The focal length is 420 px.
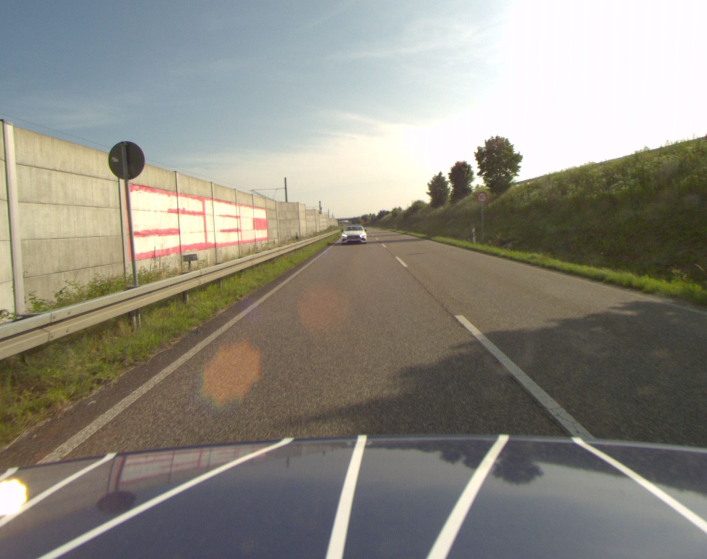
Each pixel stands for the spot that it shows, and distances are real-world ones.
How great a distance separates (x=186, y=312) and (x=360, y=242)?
2594cm

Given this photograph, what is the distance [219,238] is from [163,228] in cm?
739

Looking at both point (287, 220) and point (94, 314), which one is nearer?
point (94, 314)

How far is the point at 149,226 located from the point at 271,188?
36240 millimetres

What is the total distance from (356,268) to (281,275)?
289cm

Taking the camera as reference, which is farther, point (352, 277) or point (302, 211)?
point (302, 211)

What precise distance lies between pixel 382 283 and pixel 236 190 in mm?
21970

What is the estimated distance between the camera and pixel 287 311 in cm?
832

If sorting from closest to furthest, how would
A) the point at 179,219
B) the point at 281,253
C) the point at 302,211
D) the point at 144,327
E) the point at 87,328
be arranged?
the point at 87,328 → the point at 144,327 → the point at 281,253 → the point at 179,219 → the point at 302,211

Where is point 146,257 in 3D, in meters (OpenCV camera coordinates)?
(-8.54, -0.92, 17.48)

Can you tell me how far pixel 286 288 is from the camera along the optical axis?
11349 millimetres

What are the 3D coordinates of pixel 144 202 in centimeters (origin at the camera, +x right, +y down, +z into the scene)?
(-868, -318, 1733)

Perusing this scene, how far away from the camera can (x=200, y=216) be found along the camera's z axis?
911 inches

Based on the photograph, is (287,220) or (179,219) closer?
(179,219)

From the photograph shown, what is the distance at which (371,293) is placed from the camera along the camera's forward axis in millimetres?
9994

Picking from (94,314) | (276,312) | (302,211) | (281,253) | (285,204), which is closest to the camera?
(94,314)

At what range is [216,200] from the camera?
25.8m

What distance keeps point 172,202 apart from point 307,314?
14798mm

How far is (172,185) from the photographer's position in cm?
1982

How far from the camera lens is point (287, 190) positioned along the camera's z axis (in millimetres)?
52849

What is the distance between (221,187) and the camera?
88.0 ft

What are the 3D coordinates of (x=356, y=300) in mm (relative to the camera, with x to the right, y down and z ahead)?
(60, 453, 9120)

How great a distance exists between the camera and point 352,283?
11.7 meters
